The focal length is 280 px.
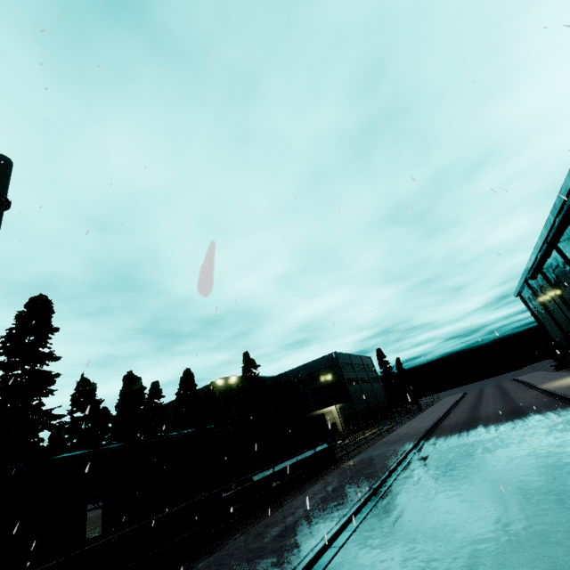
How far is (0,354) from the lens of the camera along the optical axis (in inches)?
756

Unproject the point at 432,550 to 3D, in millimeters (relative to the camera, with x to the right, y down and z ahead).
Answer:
(4028, 7266, 7789)

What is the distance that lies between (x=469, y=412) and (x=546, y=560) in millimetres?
33746

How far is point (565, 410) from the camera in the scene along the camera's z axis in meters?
20.0

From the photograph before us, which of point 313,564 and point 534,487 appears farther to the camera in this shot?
point 534,487

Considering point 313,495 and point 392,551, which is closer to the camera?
point 392,551

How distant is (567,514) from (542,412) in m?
18.6

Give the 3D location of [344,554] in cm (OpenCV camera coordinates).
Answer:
(188, 857, 907)

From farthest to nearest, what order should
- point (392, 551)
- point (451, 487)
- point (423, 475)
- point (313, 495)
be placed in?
point (313, 495), point (423, 475), point (451, 487), point (392, 551)

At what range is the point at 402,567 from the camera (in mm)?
7434

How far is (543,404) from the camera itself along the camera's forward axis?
24.6 metres

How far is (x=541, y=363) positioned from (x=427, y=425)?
2901 inches

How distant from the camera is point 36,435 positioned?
62.7 ft

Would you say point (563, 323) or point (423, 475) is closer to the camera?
point (423, 475)

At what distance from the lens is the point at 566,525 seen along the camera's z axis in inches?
281

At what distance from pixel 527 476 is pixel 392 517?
539 centimetres

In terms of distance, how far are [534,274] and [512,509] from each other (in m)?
43.9

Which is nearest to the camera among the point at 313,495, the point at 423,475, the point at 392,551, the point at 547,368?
the point at 392,551

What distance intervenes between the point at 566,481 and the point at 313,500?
11.0 metres

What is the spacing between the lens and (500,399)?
3797 cm

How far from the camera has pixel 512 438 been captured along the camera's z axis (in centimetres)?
1680

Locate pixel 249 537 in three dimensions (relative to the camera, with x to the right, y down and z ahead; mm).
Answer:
(-1540, 11053, 12477)

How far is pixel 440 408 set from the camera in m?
49.1
